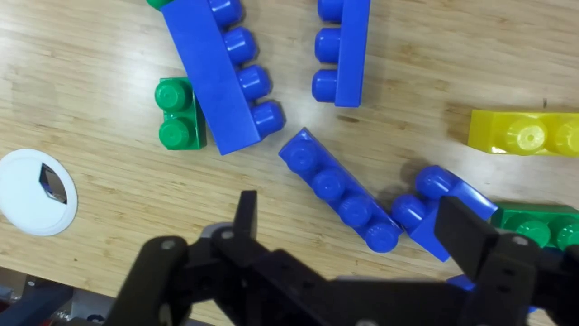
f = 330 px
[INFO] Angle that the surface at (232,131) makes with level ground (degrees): 1
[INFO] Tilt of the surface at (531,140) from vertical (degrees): 83
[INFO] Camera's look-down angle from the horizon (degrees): 77
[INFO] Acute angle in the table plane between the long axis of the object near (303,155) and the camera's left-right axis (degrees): 45
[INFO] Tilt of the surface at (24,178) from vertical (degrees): 90
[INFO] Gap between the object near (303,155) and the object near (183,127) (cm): 6.9
